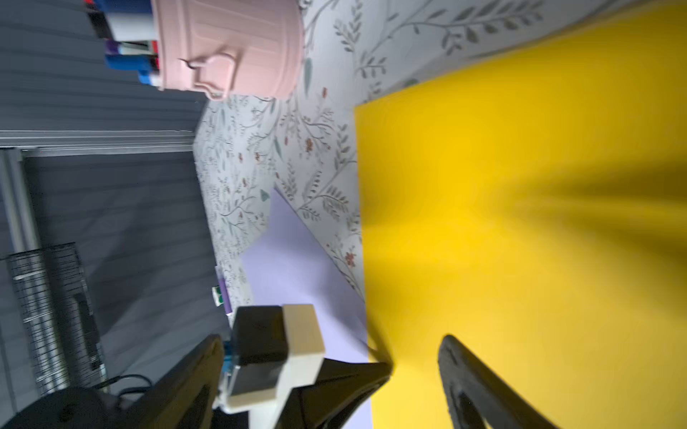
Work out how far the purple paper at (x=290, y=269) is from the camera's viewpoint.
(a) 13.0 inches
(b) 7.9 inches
a
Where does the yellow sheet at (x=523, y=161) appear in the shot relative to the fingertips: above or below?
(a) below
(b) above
b
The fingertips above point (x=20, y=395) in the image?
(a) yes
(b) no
a
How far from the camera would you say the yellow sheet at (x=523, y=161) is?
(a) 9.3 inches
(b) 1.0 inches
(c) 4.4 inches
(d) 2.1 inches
c
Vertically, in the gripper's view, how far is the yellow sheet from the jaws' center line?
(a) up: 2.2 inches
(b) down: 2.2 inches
a
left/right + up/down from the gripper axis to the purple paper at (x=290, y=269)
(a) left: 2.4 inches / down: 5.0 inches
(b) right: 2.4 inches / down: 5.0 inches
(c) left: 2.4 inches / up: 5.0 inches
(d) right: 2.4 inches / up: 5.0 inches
a
